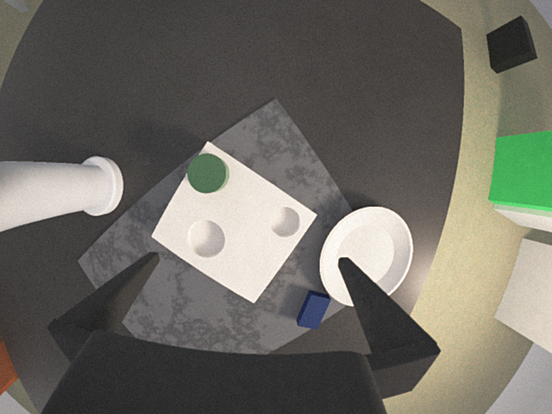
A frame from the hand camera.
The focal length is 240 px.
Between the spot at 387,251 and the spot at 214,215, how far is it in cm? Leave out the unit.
26
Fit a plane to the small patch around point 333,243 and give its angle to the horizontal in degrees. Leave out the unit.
30
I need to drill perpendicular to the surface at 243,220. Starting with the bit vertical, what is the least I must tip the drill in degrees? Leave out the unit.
0
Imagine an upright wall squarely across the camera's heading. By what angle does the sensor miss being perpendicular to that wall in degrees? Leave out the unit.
7
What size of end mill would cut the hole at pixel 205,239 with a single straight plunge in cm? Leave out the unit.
5
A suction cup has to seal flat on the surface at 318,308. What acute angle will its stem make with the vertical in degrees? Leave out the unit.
0
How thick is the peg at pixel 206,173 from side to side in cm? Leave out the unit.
5
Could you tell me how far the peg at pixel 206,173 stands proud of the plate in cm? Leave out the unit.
3
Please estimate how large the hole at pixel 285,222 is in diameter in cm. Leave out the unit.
4
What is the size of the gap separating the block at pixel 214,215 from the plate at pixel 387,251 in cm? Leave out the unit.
3
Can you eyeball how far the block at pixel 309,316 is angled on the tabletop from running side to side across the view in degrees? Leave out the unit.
71
